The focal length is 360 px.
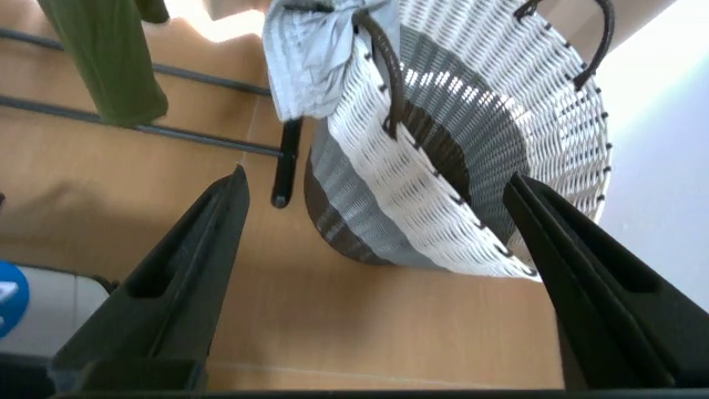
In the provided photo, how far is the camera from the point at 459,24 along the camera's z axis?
579 millimetres

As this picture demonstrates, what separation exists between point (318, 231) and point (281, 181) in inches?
5.22

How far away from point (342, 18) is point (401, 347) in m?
0.63

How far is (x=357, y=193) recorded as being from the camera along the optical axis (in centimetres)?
51.5

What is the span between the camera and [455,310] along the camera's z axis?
31.46 inches

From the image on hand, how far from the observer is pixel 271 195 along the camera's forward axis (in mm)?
764

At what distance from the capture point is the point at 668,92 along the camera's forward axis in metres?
0.73

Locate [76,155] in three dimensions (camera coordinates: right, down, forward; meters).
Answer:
(-0.554, -0.091, 0.704)

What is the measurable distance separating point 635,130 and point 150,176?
1048 millimetres

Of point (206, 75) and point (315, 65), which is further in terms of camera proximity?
point (206, 75)

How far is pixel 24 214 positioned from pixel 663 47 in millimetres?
1304

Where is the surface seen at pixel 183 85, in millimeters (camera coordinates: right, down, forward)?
(-388, -262, 806)

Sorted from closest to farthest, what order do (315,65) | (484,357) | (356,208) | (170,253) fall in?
(170,253) < (315,65) < (356,208) < (484,357)

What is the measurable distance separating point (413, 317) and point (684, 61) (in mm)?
751

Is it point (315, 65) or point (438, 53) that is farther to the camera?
point (438, 53)

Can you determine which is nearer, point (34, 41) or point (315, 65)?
point (315, 65)

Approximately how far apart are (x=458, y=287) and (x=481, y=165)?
0.948 feet

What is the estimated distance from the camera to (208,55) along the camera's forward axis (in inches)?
33.18

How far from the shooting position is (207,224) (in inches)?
5.84

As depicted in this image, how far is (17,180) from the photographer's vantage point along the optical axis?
2.174 feet

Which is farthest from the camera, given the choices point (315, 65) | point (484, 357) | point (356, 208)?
point (484, 357)

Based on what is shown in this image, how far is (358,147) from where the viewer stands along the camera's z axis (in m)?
0.45

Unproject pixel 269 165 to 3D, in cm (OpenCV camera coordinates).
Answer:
(-18.8, -7.9, 79.4)
